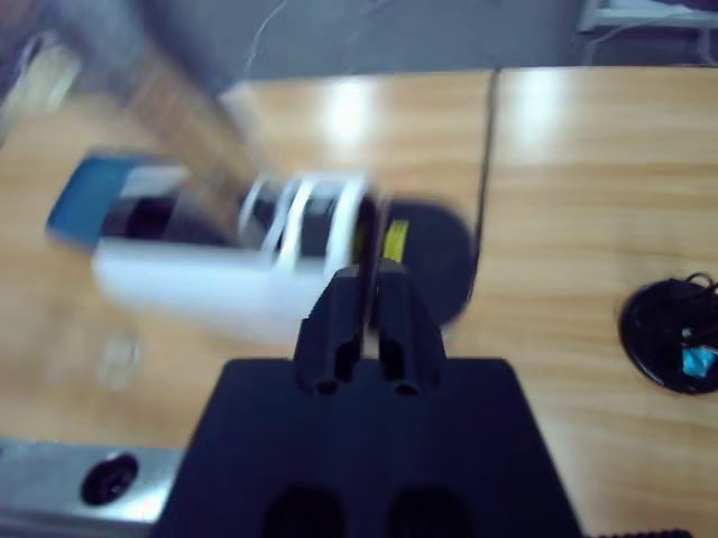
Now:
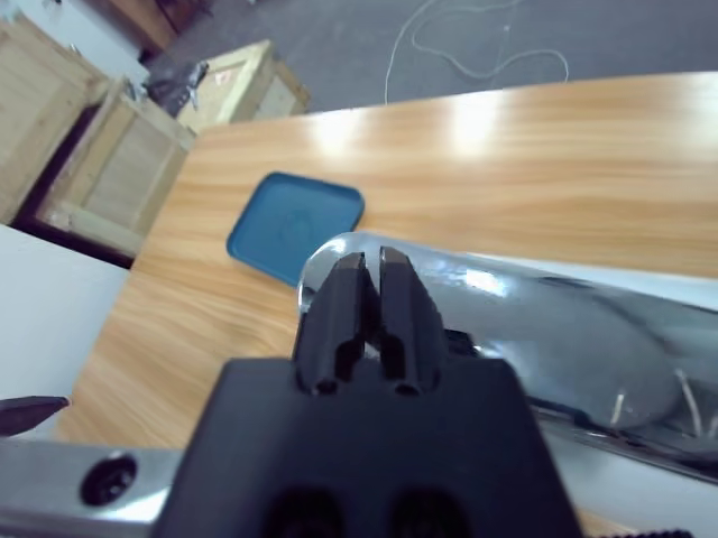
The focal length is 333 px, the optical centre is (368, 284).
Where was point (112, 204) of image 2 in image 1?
out of view
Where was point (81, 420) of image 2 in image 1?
out of view
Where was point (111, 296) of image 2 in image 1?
out of view
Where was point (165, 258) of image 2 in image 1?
out of view
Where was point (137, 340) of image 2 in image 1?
out of view
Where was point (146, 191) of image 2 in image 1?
out of view
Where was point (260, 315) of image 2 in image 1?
[81, 288]
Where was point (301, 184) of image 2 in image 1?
[121, 166]
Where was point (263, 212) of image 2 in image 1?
[83, 193]
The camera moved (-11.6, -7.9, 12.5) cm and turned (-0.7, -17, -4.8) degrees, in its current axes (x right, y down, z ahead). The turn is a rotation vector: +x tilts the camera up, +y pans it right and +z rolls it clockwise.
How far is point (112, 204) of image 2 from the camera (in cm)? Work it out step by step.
Same point in image 1: out of view, so can't triangulate
Depth: about 111.7 cm
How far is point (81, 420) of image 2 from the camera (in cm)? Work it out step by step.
Same point in image 1: out of view, so can't triangulate
Depth: about 61.5 cm
